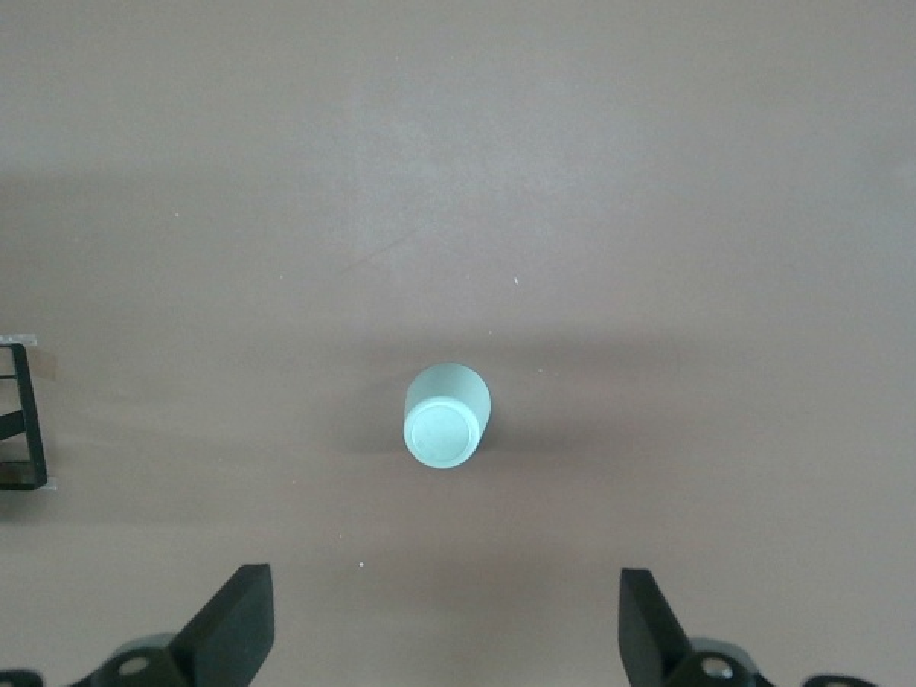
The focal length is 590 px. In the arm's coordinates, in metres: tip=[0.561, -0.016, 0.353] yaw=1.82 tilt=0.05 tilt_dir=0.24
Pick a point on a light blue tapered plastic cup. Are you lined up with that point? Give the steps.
Light blue tapered plastic cup: pixel (448, 399)
Where the gripper would land: (475, 368)
Offset right in the picture ≈ -0.018 m
Offset up in the picture ≈ -0.010 m
Picture right, in the arm's axes = (cos(yaw), sin(yaw)) = (cos(1.82), sin(1.82)) = (-0.247, 0.969)
Picture up, in the arm's axes = (-sin(yaw), cos(yaw)) = (-0.969, -0.247)
Move = offset right × picture right + offset up × picture up = -0.018 × (-0.247, 0.969) + (-0.010) × (-0.969, -0.247) = (0.014, -0.015) m
New position = tip + move = (0.561, -0.016) + (0.014, -0.015) = (0.575, -0.031) m
Length of the move = √(0.014² + (-0.015)²) = 0.021 m
Lined up (within 0.02 m)? 0.021 ≥ 0.02, so no
